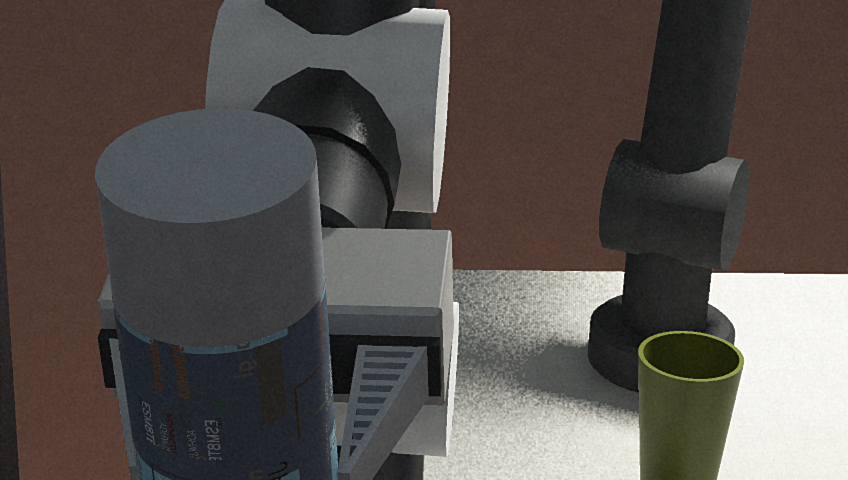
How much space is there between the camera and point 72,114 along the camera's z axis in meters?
3.932

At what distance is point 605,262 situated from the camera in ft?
11.106

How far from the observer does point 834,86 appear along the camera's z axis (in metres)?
4.252

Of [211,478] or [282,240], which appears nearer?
[282,240]

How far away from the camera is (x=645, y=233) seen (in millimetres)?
1326

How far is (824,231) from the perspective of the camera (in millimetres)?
3540

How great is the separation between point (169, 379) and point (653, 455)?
719 millimetres

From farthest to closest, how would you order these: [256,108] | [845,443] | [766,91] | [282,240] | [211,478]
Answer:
[766,91]
[845,443]
[256,108]
[211,478]
[282,240]

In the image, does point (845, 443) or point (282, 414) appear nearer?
point (282, 414)

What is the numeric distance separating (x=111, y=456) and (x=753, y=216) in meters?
1.405

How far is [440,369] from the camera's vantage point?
0.633 m

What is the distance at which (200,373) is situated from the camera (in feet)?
1.718

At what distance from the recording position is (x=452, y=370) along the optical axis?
100.4 centimetres

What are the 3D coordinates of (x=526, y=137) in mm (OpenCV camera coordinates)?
(209, -209, 3909)

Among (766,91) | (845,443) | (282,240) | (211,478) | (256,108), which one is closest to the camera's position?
(282,240)

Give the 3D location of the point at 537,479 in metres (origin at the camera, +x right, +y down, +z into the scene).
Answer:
(0.074, 0.156, 1.255)

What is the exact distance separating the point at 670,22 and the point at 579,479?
31.7 centimetres

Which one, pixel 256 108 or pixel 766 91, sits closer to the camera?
pixel 256 108

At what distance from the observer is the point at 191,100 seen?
4.029 metres

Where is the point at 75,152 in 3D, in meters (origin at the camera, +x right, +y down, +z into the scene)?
(-0.680, -0.171, 3.751)

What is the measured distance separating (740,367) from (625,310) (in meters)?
0.199

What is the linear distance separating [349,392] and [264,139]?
13.4cm

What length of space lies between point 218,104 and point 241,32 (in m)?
0.031
